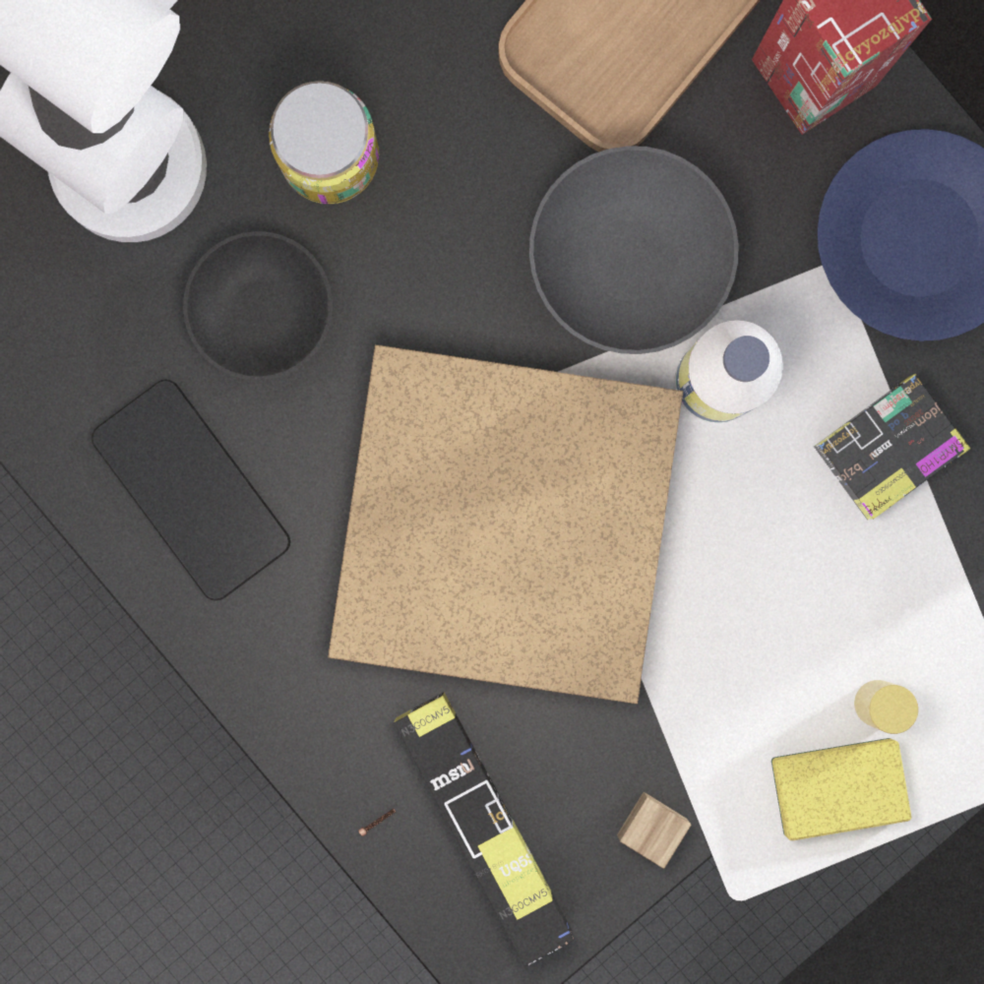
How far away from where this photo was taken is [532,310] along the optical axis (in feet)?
5.285

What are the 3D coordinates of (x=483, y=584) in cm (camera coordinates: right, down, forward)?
(-0.6, 6.7, 153.3)

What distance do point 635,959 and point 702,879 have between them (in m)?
0.121

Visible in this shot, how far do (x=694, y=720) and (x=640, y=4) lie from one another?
1.776 feet

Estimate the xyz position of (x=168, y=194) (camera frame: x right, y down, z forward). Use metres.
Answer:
(-0.239, -0.220, 1.578)

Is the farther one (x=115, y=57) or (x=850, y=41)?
(x=850, y=41)

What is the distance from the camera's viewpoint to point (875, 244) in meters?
1.609

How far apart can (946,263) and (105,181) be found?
63.1 cm

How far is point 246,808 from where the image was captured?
248.0 centimetres

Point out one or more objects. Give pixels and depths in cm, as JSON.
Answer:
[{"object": "plate", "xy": [908, 234], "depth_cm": 160.9}, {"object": "box", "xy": [891, 447], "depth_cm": 158.0}]

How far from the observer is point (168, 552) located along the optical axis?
1605 mm

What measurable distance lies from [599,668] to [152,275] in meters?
0.449

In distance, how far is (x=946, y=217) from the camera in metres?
1.609

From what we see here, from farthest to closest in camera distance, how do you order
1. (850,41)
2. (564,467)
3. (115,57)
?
(564,467) > (850,41) > (115,57)

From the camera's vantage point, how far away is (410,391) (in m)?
1.537

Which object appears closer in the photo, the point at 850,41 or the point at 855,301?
the point at 850,41

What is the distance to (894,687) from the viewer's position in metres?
1.539

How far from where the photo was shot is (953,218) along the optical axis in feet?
5.280
